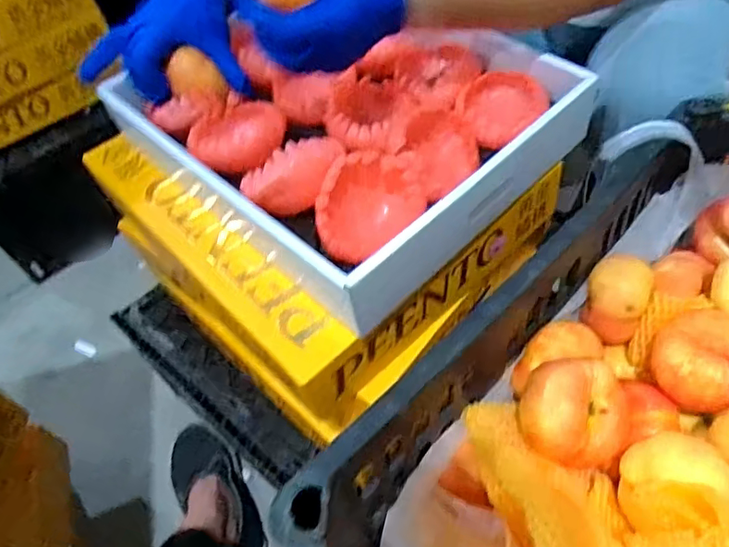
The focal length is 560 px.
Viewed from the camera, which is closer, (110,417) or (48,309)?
(110,417)

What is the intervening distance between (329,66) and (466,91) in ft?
0.517

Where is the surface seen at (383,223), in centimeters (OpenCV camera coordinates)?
(1.7, -4.2, 46.8)

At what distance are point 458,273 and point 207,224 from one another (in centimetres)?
24.4

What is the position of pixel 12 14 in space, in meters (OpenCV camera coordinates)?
(-0.534, -0.397, 0.903)

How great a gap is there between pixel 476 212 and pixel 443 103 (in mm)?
129

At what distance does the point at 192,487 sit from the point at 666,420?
0.611 meters

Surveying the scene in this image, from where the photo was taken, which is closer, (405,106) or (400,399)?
(400,399)

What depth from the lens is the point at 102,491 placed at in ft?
2.964

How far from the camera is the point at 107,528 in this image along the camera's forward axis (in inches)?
34.73

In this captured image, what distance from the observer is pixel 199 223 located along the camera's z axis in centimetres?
54.6

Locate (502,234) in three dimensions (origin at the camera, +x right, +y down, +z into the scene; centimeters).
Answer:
(13.1, -3.7, 51.8)

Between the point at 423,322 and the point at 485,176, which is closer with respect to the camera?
the point at 485,176

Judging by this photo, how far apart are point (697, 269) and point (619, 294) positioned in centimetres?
9.4

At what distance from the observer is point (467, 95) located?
20.44 inches

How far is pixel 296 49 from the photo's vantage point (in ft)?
1.315

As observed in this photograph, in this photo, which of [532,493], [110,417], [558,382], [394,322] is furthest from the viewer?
[110,417]

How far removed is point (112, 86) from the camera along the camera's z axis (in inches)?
21.78

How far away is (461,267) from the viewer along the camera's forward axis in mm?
500

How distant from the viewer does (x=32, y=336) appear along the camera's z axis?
3.623 feet

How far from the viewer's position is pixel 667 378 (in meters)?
0.388

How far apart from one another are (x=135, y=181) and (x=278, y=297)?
0.747ft

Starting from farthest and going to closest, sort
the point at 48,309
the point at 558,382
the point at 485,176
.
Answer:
the point at 48,309, the point at 485,176, the point at 558,382
